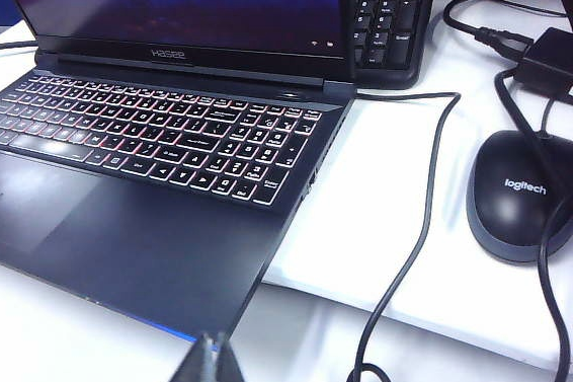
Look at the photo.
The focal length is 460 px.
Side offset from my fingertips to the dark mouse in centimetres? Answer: It's 14.3 cm to the right.
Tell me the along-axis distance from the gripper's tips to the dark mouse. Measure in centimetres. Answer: Close to 14.2 cm.
